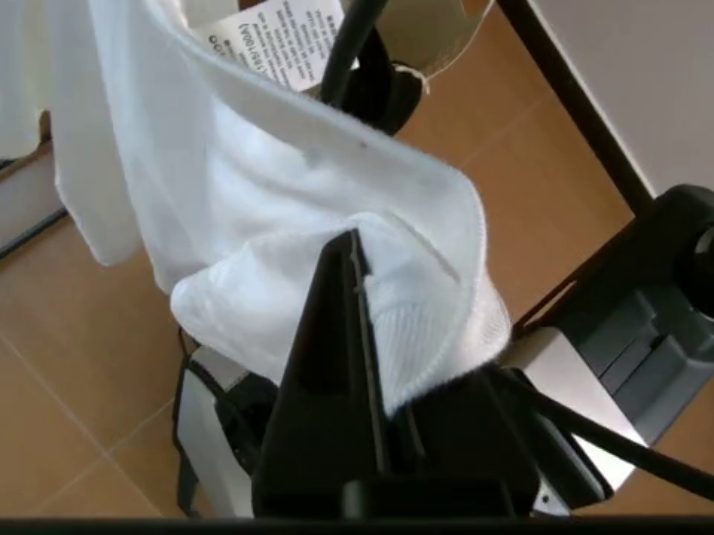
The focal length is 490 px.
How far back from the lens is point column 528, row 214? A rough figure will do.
1.5 meters
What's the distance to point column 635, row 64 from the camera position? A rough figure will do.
1.4 meters
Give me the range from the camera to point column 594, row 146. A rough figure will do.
1.6 meters
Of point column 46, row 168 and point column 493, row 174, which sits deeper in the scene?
point column 493, row 174
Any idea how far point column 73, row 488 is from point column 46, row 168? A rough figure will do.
0.8 meters
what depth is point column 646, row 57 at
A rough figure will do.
1.3 meters
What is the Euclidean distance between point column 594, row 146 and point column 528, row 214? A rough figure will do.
0.3 meters
